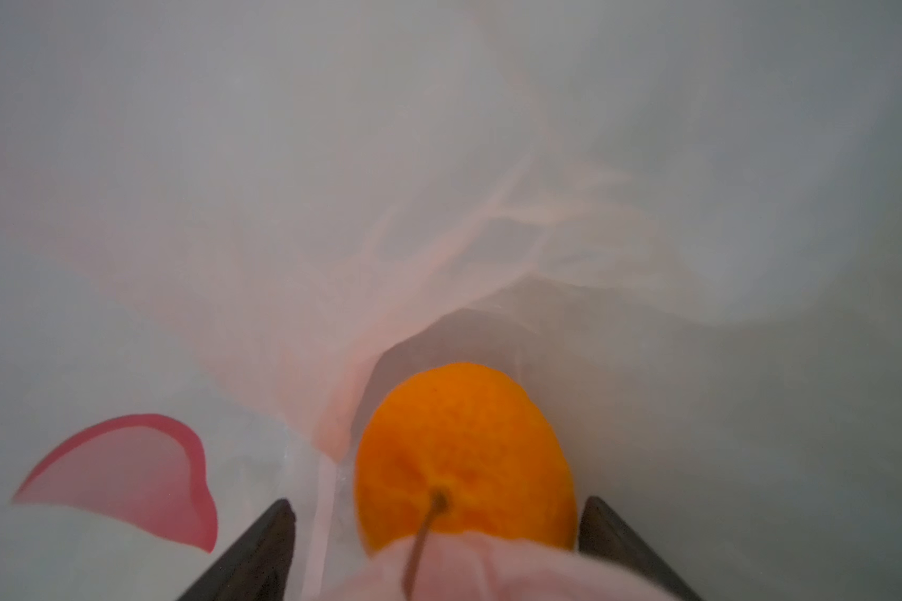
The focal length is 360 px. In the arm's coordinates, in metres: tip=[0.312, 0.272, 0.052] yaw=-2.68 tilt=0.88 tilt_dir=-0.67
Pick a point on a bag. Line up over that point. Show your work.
Bag: at (267, 205)
Spot straight below the gripper: (433, 516)
Error right in the image ≈ -0.126 m
Error up in the image ≈ 0.143 m
Image right, in the arm's axes = (cos(yaw), sin(yaw)) = (cos(-2.68), sin(-2.68)) = (-0.895, -0.445)
Image up, in the arm's axes = (-sin(yaw), cos(yaw)) = (0.445, -0.895)
Move = error right × image right + error up × image up = -0.126 × (-0.895, -0.445) + 0.143 × (0.445, -0.895) = (0.176, -0.072) m
Target = tip + move = (0.312, 0.272) + (0.176, -0.072) = (0.488, 0.200) m
Distance to move = √(0.176² + (-0.072)²) = 0.190 m
Lined up already (within 0.02 m)? 0.190 ≥ 0.02, so no
